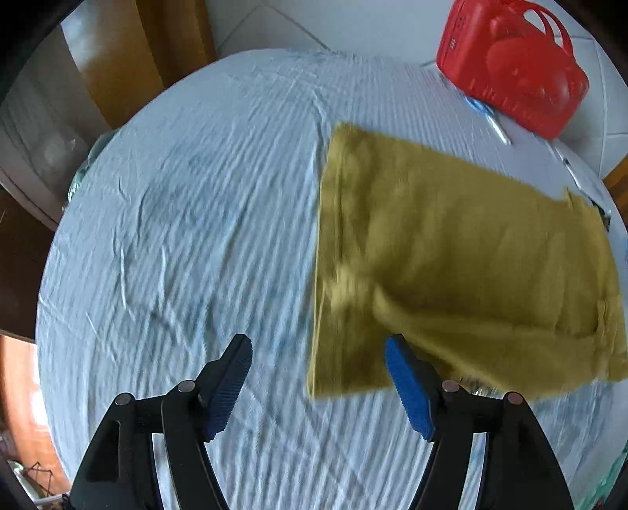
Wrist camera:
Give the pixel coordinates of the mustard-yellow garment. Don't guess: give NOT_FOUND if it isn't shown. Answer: <451, 251>
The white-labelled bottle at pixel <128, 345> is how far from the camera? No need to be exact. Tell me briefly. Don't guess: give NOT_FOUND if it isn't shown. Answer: NOT_FOUND
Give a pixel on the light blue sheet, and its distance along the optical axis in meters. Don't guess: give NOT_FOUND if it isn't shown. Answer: <196, 235>, 0.19 m
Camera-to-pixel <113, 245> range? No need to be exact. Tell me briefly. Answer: Pixel <113, 245> lies at roughly 0.19 m from the camera.
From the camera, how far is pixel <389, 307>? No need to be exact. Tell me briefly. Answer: The camera's distance to pixel <389, 307> comes out to 0.16 m.
